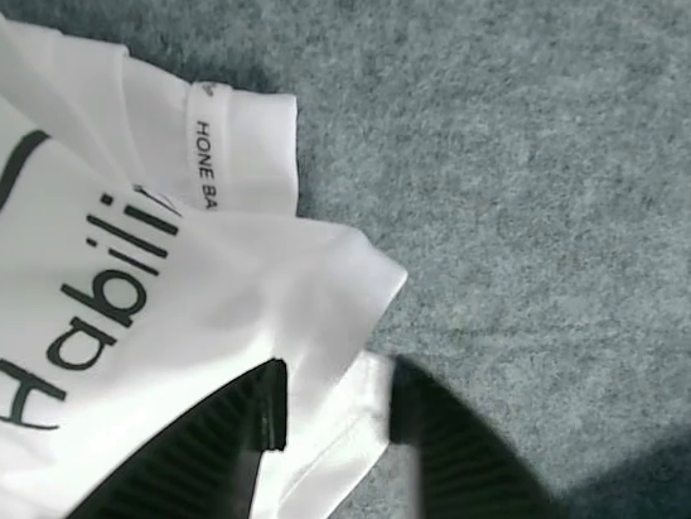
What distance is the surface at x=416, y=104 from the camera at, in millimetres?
Roughly 169 mm.
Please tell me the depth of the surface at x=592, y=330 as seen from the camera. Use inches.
That's 7.4 in.
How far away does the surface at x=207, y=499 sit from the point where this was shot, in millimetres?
That's 88 mm.
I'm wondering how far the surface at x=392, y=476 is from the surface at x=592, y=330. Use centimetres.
My estimate is 8.3 cm.
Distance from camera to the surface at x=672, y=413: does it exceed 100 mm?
yep
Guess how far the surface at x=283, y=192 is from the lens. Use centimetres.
15.1 cm, roughly.
